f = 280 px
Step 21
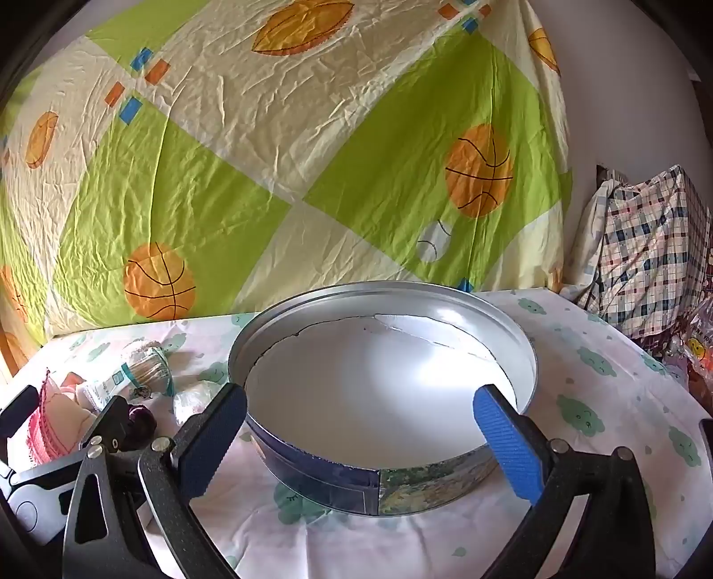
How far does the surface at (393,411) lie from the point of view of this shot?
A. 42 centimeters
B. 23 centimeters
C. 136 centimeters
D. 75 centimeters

B

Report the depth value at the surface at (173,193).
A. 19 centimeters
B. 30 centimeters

B

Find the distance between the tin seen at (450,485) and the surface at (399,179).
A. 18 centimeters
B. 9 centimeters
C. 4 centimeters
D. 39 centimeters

D

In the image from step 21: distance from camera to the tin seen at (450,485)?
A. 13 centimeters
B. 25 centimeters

A

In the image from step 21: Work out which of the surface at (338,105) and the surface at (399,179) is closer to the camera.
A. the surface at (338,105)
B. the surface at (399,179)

A

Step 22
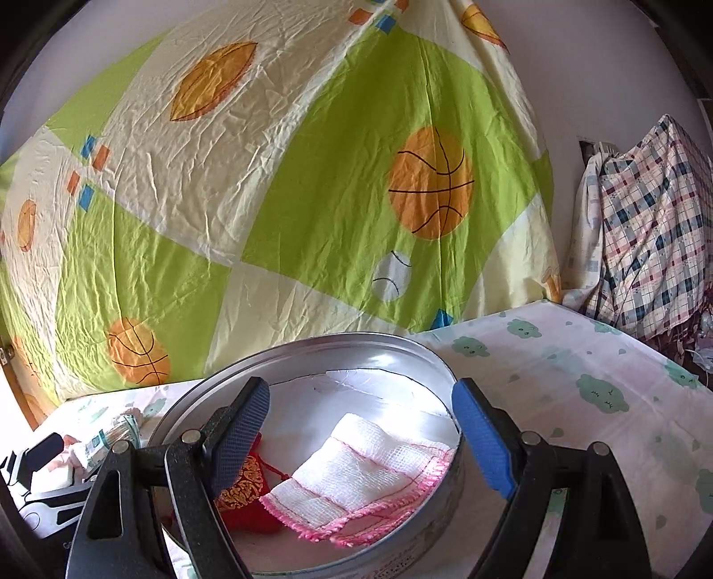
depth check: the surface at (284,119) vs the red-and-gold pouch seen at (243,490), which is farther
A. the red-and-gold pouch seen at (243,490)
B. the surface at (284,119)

B

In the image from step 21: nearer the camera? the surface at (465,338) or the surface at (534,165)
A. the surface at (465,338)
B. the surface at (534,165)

A

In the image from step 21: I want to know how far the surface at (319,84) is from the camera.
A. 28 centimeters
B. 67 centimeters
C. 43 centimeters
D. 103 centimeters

A

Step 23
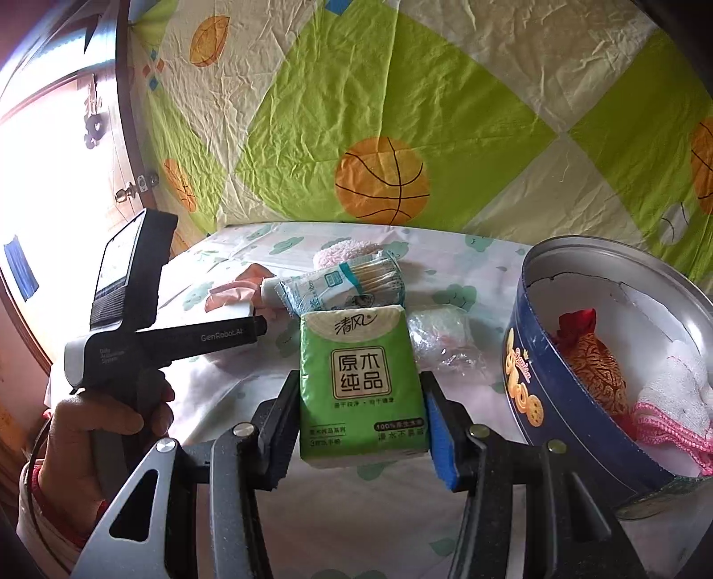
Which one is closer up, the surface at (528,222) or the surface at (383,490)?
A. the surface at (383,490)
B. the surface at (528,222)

A

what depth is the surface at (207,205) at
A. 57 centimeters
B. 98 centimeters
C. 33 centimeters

A

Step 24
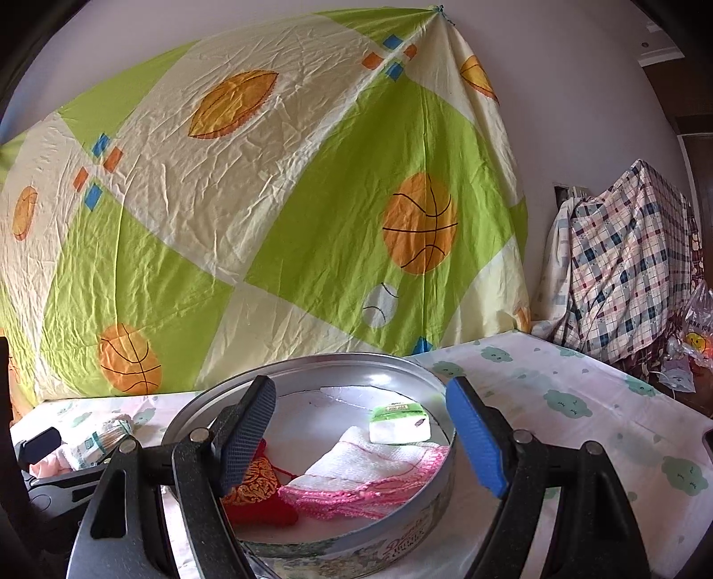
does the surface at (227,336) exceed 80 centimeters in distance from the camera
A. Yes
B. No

B

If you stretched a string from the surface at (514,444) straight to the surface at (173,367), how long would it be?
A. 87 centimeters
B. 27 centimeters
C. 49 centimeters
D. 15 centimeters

C

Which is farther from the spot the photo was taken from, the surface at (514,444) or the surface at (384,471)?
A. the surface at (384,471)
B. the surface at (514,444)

A

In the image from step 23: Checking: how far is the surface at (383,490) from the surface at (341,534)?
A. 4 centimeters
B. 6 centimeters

A

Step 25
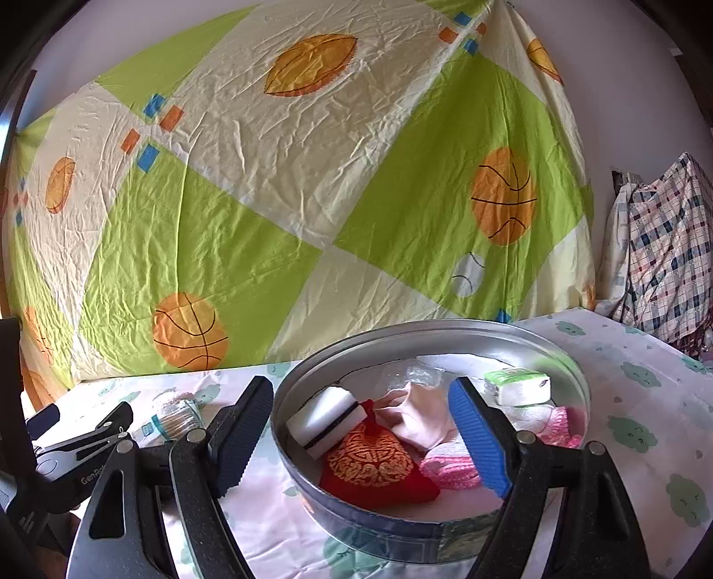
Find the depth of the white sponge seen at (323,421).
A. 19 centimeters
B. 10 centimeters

A

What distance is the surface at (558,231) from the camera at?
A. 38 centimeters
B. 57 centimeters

A

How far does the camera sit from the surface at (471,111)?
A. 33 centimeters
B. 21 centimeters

A

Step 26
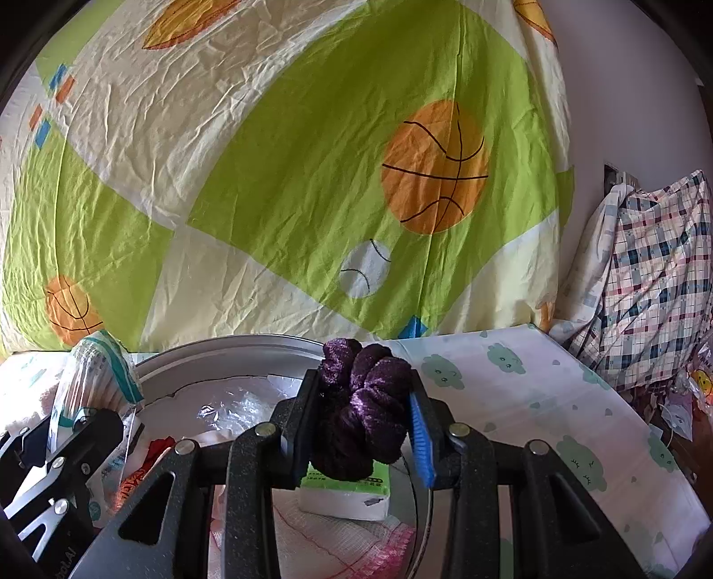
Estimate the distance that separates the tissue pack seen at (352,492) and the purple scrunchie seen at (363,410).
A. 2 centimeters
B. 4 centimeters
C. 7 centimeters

C

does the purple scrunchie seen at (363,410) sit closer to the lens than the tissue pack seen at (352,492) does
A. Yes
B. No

A

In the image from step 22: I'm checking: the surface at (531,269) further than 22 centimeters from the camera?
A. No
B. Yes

B

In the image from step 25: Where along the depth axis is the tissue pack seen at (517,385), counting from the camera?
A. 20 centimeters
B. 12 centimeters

A

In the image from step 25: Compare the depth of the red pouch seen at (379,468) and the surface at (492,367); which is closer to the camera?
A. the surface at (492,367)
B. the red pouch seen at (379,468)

B

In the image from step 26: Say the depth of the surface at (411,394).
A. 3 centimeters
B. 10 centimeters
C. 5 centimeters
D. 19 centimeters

B

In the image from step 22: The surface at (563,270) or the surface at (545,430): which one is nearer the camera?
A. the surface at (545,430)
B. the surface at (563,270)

A

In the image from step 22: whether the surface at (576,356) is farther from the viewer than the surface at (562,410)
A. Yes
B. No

A

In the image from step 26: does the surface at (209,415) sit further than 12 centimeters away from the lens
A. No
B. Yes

B

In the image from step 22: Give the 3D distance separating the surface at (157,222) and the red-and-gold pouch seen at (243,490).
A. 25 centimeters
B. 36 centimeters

B

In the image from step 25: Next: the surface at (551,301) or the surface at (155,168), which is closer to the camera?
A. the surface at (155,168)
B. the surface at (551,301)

A

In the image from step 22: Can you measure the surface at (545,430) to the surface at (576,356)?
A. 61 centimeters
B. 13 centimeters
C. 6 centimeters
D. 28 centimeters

B

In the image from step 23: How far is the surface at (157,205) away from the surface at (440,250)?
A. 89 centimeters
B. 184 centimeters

A

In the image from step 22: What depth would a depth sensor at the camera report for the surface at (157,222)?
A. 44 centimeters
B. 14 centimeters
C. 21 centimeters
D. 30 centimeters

D

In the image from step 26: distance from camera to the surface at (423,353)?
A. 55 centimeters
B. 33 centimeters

B

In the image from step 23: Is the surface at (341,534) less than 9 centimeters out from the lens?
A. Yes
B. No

B

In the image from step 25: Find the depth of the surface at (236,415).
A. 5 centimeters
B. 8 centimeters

B

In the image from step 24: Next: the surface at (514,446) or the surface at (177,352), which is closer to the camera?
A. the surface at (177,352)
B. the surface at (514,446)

B

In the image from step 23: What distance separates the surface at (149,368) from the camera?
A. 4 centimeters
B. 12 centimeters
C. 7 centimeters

B

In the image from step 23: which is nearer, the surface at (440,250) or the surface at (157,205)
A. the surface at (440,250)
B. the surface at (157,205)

A

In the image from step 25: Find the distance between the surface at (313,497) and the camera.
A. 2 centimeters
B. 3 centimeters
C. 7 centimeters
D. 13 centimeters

D

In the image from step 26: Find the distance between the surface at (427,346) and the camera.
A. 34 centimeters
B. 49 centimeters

A

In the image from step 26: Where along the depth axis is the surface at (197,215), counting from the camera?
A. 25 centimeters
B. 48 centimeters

A

